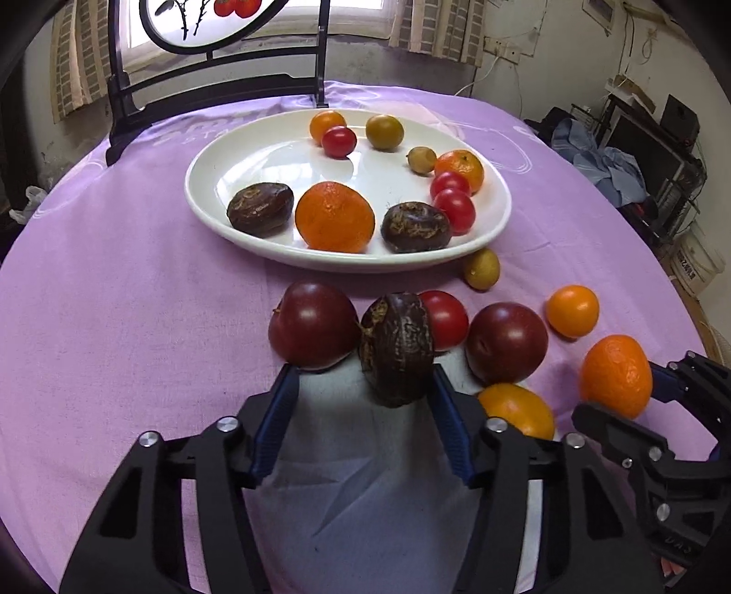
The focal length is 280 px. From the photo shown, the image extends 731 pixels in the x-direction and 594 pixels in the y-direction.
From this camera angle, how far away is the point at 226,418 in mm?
75

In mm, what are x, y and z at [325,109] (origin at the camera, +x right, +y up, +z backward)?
(-41, 217, -264)

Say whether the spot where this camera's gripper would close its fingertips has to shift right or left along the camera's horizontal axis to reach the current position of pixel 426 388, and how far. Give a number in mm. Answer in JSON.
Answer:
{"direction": "right", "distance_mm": 26}

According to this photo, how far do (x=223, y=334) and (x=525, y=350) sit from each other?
0.14 m

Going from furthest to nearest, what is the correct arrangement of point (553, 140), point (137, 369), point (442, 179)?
point (553, 140)
point (442, 179)
point (137, 369)

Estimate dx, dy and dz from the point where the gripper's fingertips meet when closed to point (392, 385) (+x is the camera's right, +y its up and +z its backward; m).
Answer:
(0.012, 0.003, 0.029)

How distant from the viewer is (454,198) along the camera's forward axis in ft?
0.55

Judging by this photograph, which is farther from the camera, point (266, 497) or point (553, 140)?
point (553, 140)

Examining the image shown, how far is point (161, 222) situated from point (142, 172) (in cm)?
12.6

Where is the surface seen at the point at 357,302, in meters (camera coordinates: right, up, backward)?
(-0.002, -0.001, -0.151)

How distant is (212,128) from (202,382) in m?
0.34

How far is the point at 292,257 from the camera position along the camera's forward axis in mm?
122

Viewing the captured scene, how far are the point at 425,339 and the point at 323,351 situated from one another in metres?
0.04

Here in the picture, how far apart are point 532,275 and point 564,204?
165 mm

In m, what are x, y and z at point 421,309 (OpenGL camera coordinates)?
(0.023, -0.003, -0.106)

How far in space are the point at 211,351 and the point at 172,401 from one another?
0.110ft

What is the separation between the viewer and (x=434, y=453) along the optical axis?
0.355 ft

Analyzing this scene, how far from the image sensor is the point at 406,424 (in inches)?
4.56

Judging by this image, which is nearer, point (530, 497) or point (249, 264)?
point (530, 497)

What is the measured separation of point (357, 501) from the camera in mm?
93

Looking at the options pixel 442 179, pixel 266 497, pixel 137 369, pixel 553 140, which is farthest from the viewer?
pixel 553 140

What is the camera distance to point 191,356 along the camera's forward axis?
0.400 feet

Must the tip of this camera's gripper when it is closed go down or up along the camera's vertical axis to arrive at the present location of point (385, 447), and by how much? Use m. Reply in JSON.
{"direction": "down", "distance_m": 0.028}

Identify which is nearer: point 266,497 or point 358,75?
point 266,497

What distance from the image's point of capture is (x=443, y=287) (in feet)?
0.54

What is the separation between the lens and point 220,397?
0.11 metres

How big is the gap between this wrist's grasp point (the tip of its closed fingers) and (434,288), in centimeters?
6.9
